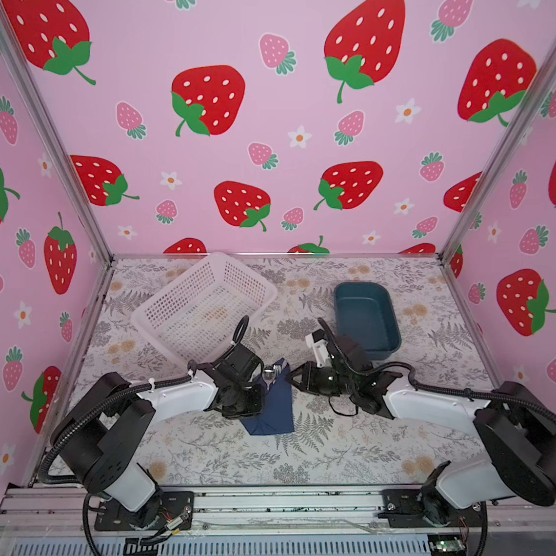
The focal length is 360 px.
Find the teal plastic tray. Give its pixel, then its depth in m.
(366, 317), 1.108 m
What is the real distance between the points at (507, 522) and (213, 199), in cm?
107.6
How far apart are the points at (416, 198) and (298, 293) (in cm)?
47.2
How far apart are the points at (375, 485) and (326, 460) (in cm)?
11.5
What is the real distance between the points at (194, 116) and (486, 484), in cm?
97.8
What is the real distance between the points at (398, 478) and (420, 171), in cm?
82.4
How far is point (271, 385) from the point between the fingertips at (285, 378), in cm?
8.8
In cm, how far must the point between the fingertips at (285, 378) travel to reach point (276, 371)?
9.6
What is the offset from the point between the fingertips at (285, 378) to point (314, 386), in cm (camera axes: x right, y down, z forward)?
5.7, -0.3, -8.6
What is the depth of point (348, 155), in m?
1.007
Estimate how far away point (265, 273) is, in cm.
119.8
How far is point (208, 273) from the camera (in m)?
1.119
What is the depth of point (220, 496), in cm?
78.4
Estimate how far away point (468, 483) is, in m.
0.576
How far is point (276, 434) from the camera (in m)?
0.858
